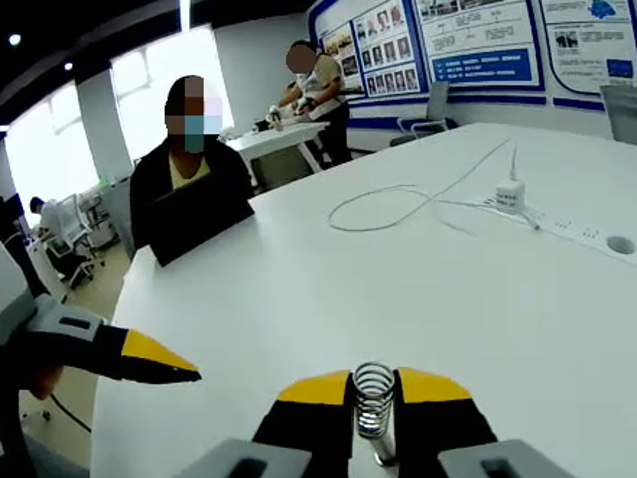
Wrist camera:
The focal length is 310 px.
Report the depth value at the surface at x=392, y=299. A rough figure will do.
0.3 metres

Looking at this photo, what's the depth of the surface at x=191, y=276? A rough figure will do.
0.5 metres

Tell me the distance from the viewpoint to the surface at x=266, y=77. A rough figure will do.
4.3 metres

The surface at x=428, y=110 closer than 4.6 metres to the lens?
yes

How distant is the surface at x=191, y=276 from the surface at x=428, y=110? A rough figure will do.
2.6 metres

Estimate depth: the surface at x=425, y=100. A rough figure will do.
2.7 metres

